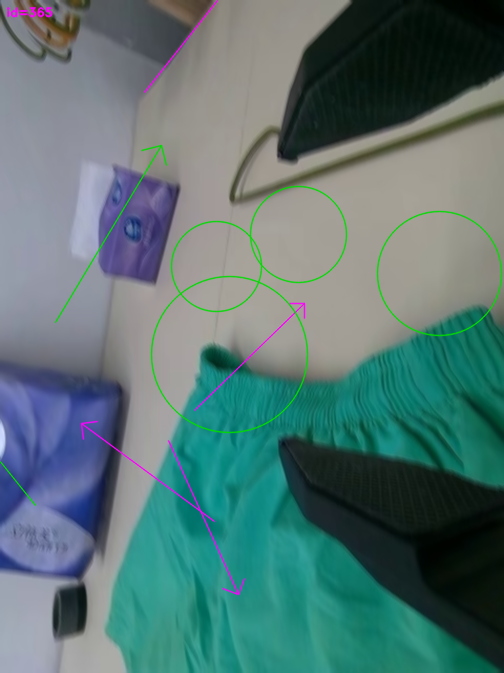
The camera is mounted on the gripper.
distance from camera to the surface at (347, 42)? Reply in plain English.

It's 3 in away.

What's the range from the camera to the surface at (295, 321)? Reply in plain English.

Roughly 10 in from the viewpoint.

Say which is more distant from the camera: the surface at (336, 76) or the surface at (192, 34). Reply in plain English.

The surface at (192, 34) is deeper.

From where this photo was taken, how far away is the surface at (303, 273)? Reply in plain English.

Its depth is about 10 in.

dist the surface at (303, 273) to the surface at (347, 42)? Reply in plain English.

Straight line: 7 in.

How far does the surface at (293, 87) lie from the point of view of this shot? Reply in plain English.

Looks like 3 in.

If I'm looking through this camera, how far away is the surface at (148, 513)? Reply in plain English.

The depth is 14 in.

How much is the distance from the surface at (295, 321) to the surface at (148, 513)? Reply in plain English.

It comes to 9 in.

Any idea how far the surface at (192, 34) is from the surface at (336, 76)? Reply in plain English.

Roughly 22 in in a straight line.

